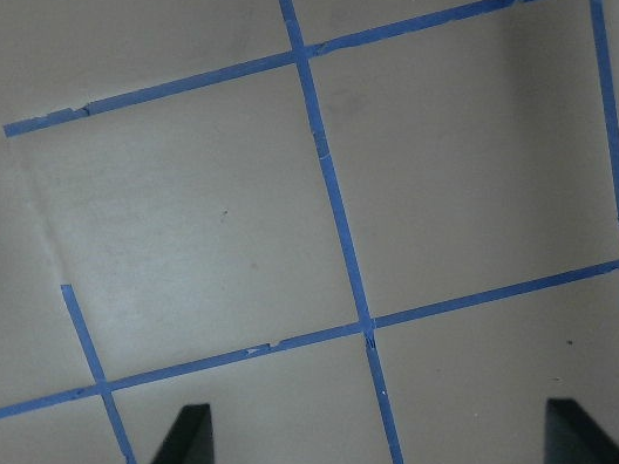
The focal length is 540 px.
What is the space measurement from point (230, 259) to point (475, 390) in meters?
0.25

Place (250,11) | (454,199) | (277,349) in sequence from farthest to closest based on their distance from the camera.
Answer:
(277,349)
(454,199)
(250,11)

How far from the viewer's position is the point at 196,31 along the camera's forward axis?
0.43 meters

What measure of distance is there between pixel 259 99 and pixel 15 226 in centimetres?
23.4

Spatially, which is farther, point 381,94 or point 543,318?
point 543,318

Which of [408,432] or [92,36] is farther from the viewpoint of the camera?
[408,432]

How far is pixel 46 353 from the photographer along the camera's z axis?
49.9cm

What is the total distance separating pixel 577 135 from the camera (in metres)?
0.44

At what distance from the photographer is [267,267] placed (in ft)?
1.55

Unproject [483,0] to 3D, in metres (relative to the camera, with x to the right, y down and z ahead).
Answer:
(0.137, -0.182, 0.413)

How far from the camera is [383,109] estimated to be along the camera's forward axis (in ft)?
1.43

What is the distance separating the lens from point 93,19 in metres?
0.43

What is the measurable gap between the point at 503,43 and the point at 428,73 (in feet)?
0.21

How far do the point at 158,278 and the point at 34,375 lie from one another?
149mm

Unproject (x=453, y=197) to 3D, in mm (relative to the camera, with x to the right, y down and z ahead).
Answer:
(122, -29, 453)

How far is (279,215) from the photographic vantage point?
461 millimetres

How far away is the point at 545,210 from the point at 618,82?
11.8 centimetres

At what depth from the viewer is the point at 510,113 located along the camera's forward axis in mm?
434

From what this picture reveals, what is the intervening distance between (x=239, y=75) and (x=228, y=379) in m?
0.27

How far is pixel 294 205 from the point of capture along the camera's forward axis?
1.506 ft

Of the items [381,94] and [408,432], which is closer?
[381,94]

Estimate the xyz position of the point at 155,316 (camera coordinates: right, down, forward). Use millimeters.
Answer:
(-135, 74, 487)

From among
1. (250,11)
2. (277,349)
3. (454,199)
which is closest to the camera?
(250,11)
